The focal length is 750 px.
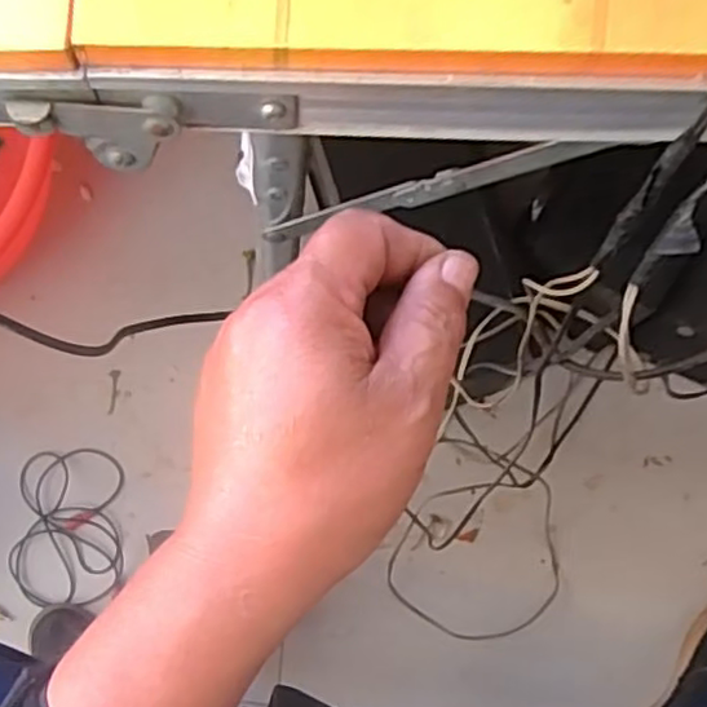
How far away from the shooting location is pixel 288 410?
8.54 inches

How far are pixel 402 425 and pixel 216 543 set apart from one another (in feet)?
0.211

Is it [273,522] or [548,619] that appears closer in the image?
[273,522]

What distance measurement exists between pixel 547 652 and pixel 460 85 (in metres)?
0.608

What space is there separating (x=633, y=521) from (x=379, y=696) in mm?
293

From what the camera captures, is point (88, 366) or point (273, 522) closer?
point (273, 522)

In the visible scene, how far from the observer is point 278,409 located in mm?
217

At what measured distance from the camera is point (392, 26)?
0.820ft

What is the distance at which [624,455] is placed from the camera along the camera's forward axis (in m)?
0.774

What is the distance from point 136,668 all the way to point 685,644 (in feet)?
2.177

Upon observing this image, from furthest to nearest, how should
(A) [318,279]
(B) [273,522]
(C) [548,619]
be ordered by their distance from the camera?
(C) [548,619]
(A) [318,279]
(B) [273,522]

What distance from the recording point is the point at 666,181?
11.29 inches

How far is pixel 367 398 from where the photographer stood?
0.224 metres

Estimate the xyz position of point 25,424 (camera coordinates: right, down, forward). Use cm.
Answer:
(-33.8, 7.2, 73.7)

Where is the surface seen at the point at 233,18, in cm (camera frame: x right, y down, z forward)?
(-3.8, -9.2, 24.9)

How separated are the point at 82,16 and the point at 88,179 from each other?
0.596m

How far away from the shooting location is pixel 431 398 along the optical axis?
236mm

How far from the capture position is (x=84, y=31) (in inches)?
9.64

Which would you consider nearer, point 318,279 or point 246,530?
point 246,530

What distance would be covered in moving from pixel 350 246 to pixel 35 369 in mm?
588

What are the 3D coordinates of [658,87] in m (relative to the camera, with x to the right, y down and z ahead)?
(0.083, -0.069, 0.266)

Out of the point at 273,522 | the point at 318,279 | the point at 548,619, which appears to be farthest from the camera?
the point at 548,619

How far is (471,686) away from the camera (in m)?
0.710
